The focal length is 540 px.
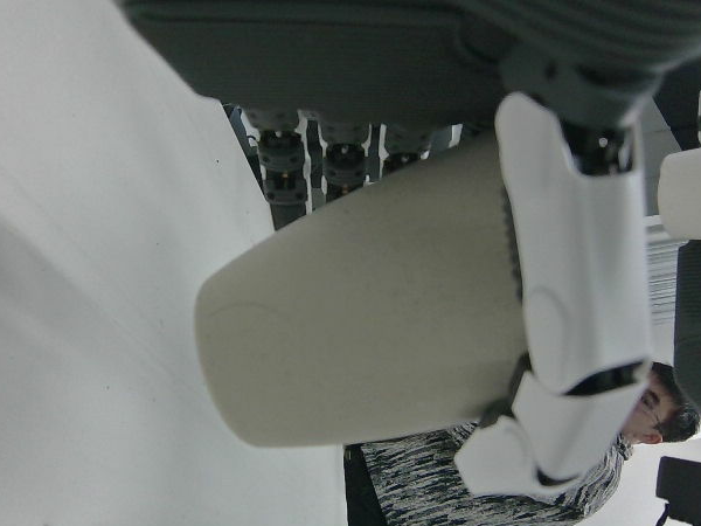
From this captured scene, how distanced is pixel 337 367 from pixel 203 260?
462 mm

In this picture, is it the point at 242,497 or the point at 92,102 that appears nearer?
the point at 92,102

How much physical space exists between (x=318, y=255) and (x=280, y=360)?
26 mm

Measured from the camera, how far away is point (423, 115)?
97 millimetres

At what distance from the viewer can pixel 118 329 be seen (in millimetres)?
380

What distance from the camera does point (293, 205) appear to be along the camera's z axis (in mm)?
199

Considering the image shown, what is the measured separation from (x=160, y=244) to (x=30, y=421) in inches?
8.14

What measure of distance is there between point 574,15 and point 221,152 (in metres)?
0.642

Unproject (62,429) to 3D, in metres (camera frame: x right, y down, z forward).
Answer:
(-0.164, 0.095, 0.305)

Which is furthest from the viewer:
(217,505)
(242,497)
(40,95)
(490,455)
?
(242,497)

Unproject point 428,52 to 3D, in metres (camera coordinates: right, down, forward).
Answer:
(0.012, -0.032, 0.081)

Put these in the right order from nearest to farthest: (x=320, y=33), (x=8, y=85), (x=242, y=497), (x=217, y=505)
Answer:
(x=320, y=33) < (x=8, y=85) < (x=217, y=505) < (x=242, y=497)

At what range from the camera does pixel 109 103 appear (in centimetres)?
41.2

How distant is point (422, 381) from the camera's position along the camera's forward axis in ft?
0.374

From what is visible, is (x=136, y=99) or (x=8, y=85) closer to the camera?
(x=8, y=85)

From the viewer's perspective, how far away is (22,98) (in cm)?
31.4

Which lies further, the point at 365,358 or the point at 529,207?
the point at 365,358

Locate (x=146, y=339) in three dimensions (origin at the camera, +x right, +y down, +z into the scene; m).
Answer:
(-0.157, 0.059, 0.415)

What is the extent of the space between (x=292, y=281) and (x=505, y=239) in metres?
0.048

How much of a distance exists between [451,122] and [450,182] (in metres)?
0.017

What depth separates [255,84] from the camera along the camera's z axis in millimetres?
91

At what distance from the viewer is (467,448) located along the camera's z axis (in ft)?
0.389

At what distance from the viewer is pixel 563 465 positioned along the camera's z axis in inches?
3.81
